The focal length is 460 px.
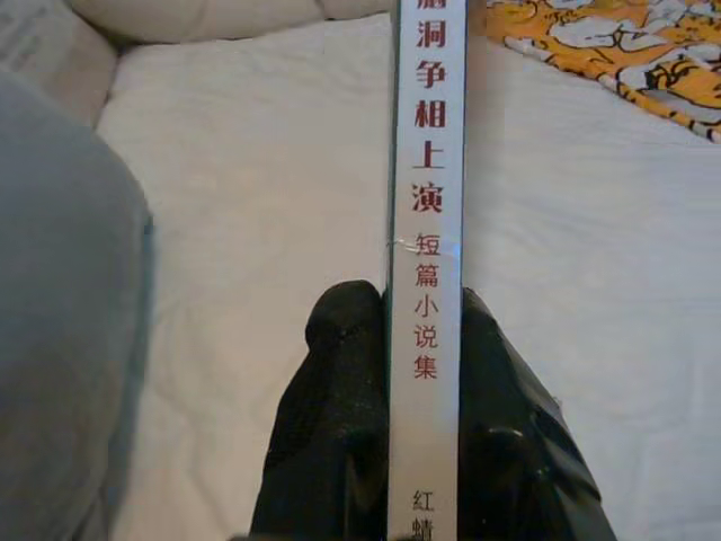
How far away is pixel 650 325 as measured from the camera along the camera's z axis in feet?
1.24

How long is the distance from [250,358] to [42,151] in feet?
0.69

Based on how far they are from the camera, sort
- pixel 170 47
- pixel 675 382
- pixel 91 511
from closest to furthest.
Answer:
pixel 91 511 → pixel 675 382 → pixel 170 47

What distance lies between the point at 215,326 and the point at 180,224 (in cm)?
16.9

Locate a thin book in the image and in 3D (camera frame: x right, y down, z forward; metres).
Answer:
(425, 227), at (0.008, -0.006, 0.067)

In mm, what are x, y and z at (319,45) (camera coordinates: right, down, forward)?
(-103, -457, 927)

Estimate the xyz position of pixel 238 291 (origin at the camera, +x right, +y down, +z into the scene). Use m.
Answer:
(-0.121, 0.020, 0.421)

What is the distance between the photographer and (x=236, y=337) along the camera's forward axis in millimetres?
379

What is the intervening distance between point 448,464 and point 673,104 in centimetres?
76.1

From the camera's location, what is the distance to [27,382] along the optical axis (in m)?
0.23

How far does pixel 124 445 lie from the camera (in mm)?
310

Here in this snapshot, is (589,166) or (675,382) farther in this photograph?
(589,166)

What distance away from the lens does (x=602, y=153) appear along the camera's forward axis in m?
0.58

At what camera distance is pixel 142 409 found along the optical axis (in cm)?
33.1

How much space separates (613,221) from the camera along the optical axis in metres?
0.48

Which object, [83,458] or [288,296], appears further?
[288,296]

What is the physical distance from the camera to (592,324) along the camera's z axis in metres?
0.38

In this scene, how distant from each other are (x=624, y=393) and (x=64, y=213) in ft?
1.35
